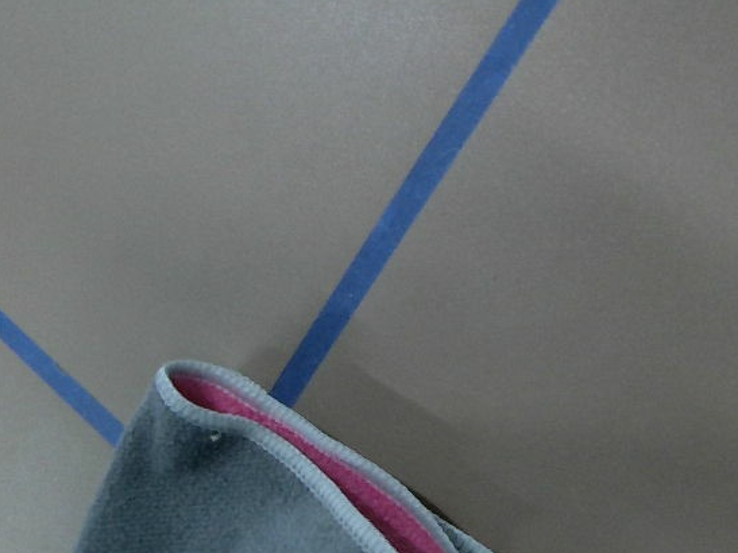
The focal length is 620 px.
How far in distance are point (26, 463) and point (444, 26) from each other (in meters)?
0.236

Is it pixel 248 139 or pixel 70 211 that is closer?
pixel 248 139

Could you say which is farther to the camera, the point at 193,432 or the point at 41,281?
the point at 41,281

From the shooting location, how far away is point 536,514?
7.35 inches

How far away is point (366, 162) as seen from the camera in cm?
20.6

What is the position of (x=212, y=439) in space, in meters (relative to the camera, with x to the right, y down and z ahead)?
(-0.045, 0.047, 0.180)

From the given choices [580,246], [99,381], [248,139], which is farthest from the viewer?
[99,381]

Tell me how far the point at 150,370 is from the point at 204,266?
4.6 cm

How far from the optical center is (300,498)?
17.2 centimetres

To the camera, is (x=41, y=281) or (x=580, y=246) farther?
(x=41, y=281)

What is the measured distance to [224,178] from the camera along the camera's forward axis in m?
0.225

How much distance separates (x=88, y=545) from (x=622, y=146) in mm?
203

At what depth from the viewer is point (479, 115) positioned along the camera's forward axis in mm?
194

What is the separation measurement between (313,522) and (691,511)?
10.5 centimetres

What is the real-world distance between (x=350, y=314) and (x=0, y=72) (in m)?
0.188

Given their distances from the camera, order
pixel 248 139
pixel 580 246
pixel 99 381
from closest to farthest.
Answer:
1. pixel 580 246
2. pixel 248 139
3. pixel 99 381

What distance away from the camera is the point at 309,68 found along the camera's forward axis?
0.702 feet

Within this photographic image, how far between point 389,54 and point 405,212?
52 mm

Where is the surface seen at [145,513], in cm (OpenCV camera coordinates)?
(-6.7, 7.1, 18.5)

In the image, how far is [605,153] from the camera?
18.2 cm

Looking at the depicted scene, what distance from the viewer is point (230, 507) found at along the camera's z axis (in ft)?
0.587

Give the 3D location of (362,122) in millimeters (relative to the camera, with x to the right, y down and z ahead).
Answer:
(-2, -51, 207)

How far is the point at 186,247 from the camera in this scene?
0.230 meters
